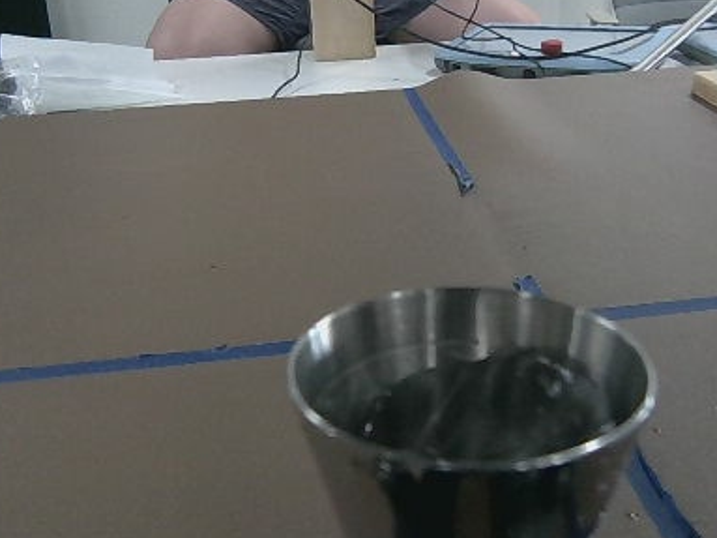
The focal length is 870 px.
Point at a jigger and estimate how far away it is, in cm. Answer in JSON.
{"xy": [463, 469], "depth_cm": 15.4}
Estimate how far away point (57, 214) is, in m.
0.505
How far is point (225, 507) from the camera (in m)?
0.272
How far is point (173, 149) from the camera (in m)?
0.612
